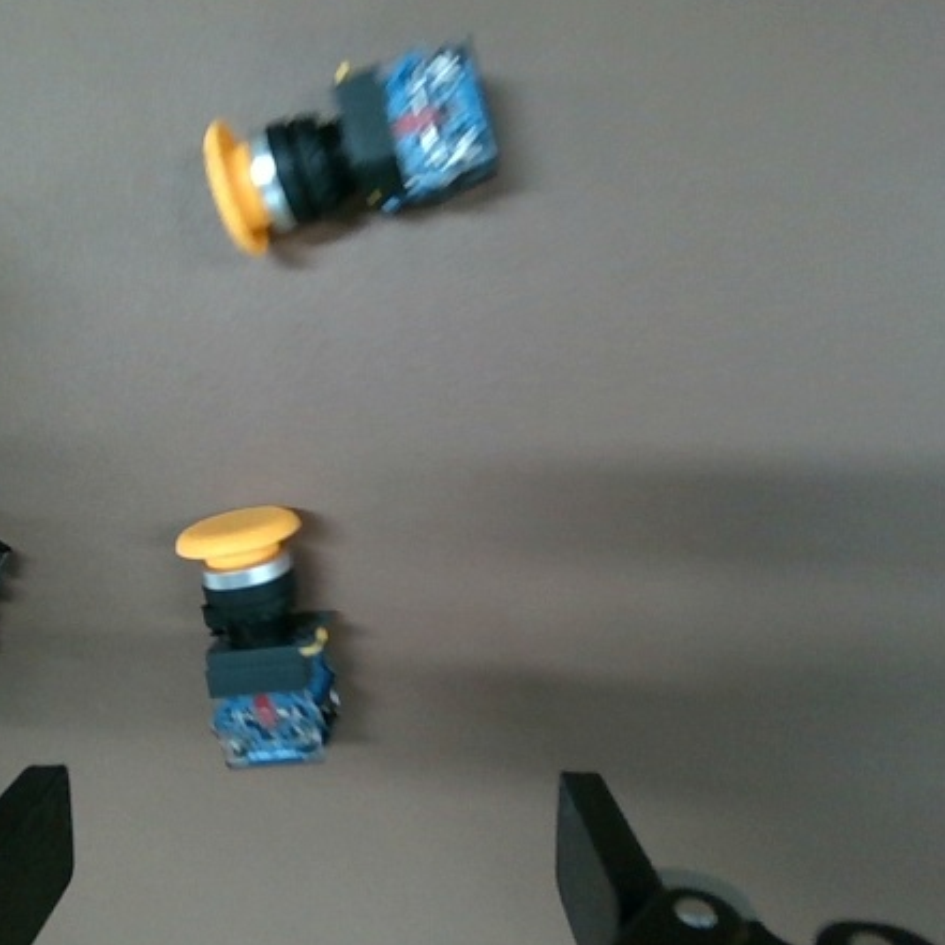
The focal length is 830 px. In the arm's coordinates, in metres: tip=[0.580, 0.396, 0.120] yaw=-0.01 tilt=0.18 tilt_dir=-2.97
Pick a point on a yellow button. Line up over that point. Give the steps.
Yellow button: at (238, 538)
Going straight down, the gripper lands at: (403, 614)
Gap right in the picture ≈ -0.045 m
Gap up in the picture ≈ 0.032 m
Picture right, in the arm's axes = (cos(yaw), sin(yaw)) = (cos(-0.01), sin(-0.01)) = (1.000, -0.010)
Picture up, in the arm's axes = (-sin(yaw), cos(yaw)) = (0.010, 1.000)
Move = gap right × picture right + gap up × picture up = -0.045 × (1.000, -0.010) + 0.032 × (0.010, 1.000) = (-0.045, 0.032) m
Goal = tip + move = (0.580, 0.396) + (-0.045, 0.032) = (0.535, 0.428) m
Distance to move = √((-0.045)² + 0.032²) = 0.055 m
Already lined up (within 0.02 m)? 0.055 ≥ 0.02, so no
